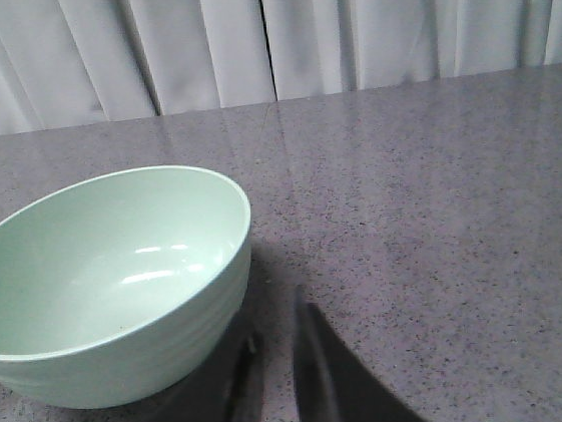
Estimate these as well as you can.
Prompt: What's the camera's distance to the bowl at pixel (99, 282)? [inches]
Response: ~15.8 in

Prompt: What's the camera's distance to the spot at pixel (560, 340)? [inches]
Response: ~12.7 in

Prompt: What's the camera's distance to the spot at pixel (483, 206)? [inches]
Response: ~18.0 in

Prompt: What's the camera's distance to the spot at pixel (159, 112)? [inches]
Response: ~31.9 in

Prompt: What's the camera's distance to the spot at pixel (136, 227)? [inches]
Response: ~16.3 in

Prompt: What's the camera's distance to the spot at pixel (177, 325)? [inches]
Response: ~10.2 in

